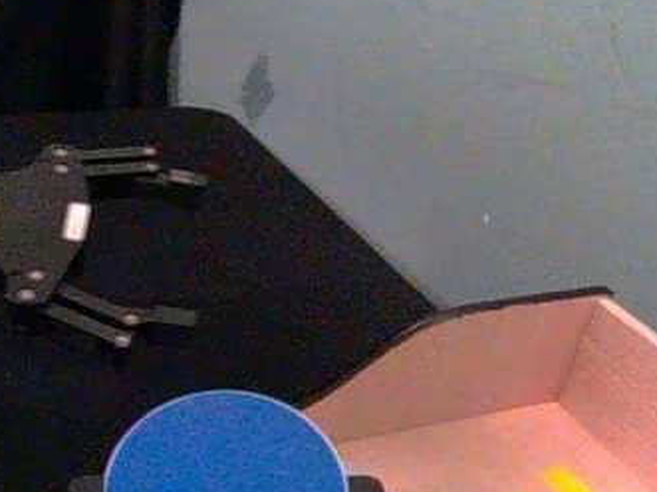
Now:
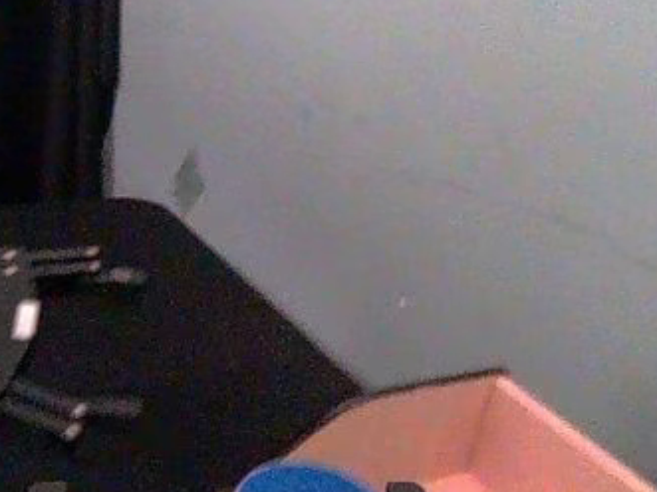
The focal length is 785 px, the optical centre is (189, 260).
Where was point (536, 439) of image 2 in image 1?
[642, 366]
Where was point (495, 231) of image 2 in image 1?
[599, 137]
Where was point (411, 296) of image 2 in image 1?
[497, 210]
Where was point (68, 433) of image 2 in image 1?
[120, 341]
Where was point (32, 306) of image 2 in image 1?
[84, 207]
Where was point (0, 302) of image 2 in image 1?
[49, 202]
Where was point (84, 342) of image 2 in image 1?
[142, 252]
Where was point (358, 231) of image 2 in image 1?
[439, 139]
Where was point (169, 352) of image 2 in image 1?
[231, 264]
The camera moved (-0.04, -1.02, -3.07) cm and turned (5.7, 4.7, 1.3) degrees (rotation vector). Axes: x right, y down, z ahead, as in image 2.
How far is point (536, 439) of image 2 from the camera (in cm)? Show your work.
Match in image 1: (642, 366)
Lens distortion: small
Without the rotation = (642, 366) rotated by (-5.7, -4.7, -1.3) degrees = (570, 431)
Shift in x = 570 - 536 = 34 px
Pixels from centre = 570 - 189 = 381 px
Depth = (focal length * move right - pixels from centre * move ahead) / shift = (785 * (-0.04) - 381 * (-3.07)) / 34 = (-31.4 - (-1169.67)) / 34 = 1138.27 / 34 = 33.5 cm
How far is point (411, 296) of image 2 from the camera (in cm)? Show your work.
Match in image 1: (497, 210)
Lens distortion: small
Without the rotation = (497, 210) rotated by (-5.7, -4.7, -1.3) degrees = (424, 282)
Shift in y = 282 - 296 = -14 px
Pixels from centre = 282 - 260 = 22 px
Depth = (focal length * move down - pixels from centre * move ahead) / shift = (785 * (-1.02) - 22 * (-3.07)) / (-14) = (-800.7 - (-67.54)) / (-14) = -733.16 / (-14) = 52.4 cm
